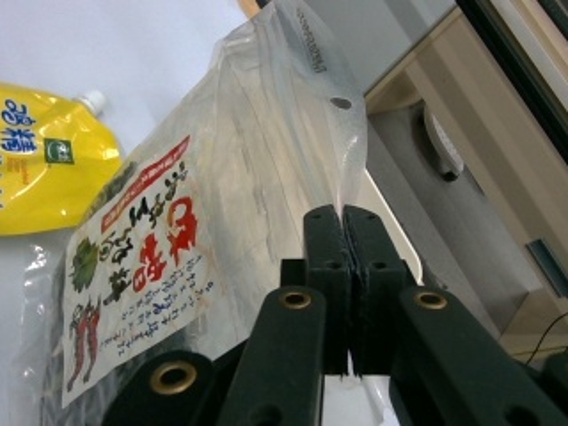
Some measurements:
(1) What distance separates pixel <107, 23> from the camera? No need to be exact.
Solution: Approx. 16 in
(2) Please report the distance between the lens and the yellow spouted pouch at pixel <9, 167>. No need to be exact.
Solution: Approx. 11 in
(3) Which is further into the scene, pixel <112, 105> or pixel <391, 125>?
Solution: Pixel <391, 125>
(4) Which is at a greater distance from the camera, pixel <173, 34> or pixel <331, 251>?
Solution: Pixel <173, 34>
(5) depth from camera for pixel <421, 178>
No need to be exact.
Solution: Approx. 69 in
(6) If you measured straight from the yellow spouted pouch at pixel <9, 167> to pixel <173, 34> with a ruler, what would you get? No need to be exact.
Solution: Approx. 10 in
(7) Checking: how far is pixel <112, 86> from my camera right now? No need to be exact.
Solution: Approx. 15 in
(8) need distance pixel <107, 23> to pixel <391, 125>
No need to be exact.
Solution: Approx. 63 in
